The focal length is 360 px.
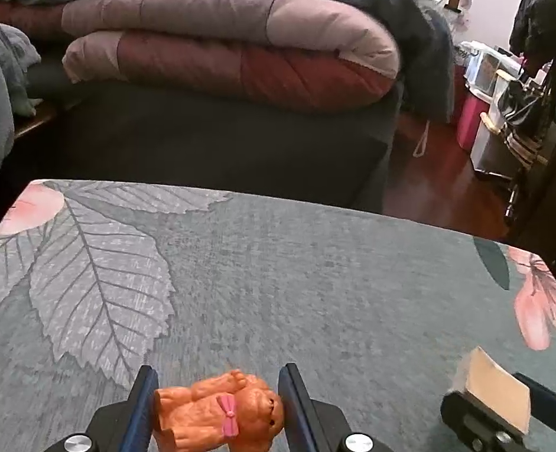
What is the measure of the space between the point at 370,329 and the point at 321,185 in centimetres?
32.6

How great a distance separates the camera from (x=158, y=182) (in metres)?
0.603

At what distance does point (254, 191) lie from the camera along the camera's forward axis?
0.556 meters

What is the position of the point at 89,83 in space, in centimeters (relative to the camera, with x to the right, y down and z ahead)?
(-31.8, -26.8, 54.6)

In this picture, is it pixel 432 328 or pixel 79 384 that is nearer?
pixel 79 384

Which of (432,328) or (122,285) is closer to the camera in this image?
(122,285)

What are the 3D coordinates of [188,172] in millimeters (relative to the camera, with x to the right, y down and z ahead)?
(-143, -89, 577)

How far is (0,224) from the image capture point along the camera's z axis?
22.9cm

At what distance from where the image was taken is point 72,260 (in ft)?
0.713

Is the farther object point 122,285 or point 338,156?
point 338,156

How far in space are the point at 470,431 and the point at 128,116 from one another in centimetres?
61.7

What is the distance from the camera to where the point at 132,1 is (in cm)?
47.2

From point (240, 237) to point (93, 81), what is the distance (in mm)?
481

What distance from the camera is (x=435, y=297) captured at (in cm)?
26.5

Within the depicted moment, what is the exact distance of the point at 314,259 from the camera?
0.872ft

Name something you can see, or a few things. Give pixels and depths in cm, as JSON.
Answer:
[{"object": "orange toy dog", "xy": [219, 420], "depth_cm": 9.0}, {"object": "table", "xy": [281, 278], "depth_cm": 24.5}, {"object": "box", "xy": [494, 396], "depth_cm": 15.0}]

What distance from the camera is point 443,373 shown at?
0.687ft

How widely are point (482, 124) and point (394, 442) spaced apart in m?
2.275
